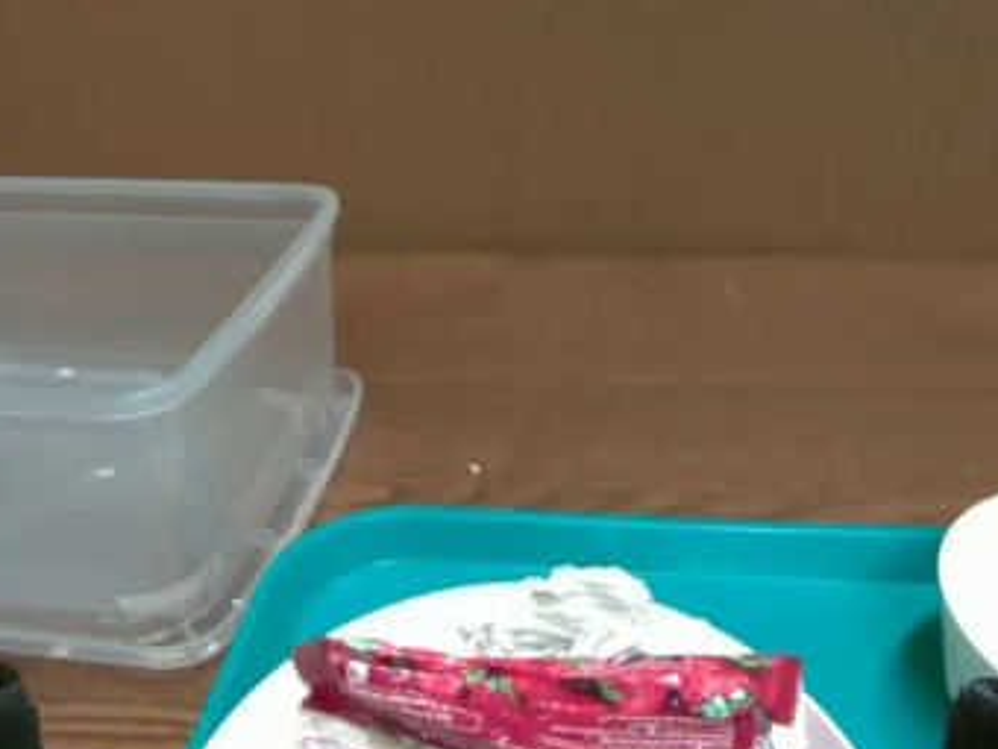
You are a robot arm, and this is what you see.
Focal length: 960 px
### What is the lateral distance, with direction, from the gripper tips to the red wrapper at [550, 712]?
For the red wrapper at [550, 712]: 14 millimetres right.

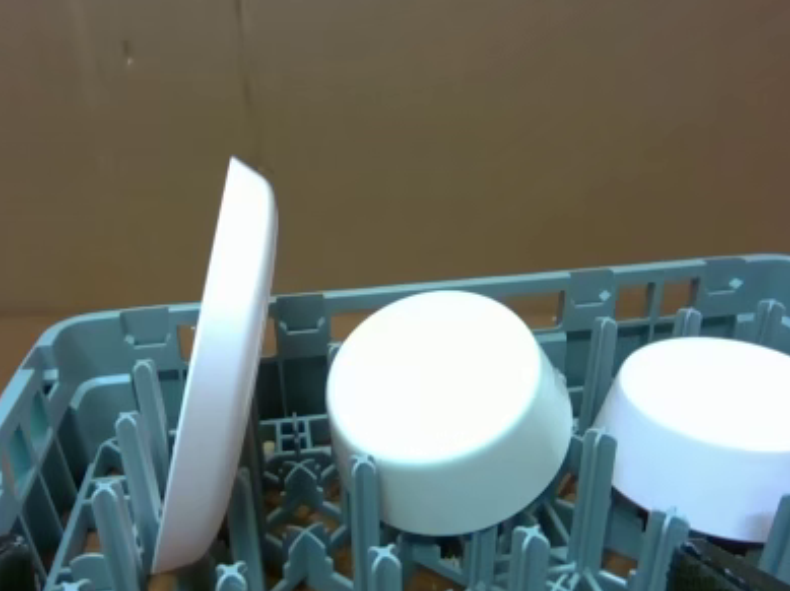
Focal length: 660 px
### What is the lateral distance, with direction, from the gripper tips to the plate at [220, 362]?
For the plate at [220, 362]: 42 millimetres left.

